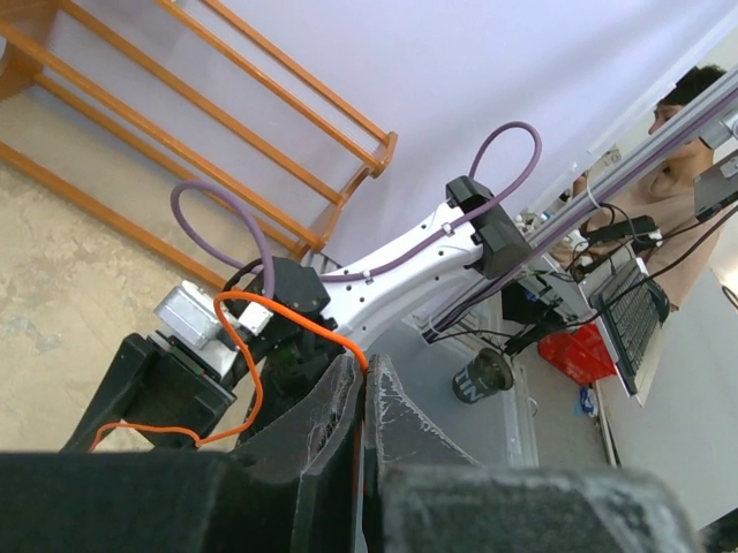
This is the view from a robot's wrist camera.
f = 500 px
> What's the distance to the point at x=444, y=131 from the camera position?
That's 31.7in.
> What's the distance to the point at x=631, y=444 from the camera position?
That's 103.3in.
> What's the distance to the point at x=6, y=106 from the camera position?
That's 28.5in.
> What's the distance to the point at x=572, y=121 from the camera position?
That's 31.4in.
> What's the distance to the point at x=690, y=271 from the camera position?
That's 53.6in.
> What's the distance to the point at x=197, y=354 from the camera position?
That's 14.3in.
